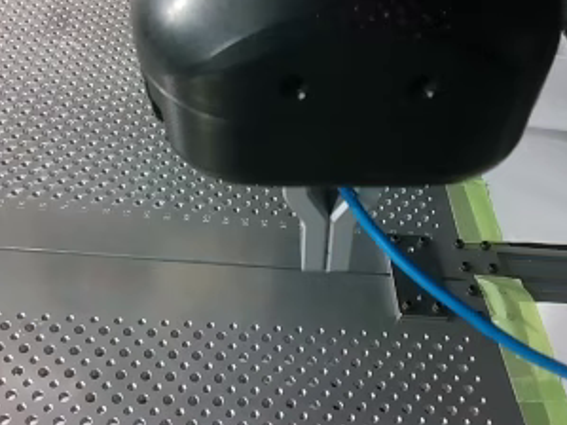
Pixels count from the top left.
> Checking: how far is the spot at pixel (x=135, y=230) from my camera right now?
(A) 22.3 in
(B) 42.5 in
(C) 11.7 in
(A) 22.3 in
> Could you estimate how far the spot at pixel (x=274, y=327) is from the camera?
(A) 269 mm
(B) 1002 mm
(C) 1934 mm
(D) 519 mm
(D) 519 mm
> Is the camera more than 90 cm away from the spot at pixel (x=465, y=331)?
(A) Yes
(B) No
(B) No
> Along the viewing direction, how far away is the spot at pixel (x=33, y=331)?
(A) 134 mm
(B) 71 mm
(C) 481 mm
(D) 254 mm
(C) 481 mm
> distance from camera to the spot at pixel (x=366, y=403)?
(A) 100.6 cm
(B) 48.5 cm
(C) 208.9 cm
(B) 48.5 cm
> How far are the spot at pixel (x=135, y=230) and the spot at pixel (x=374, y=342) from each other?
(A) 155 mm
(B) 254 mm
(B) 254 mm
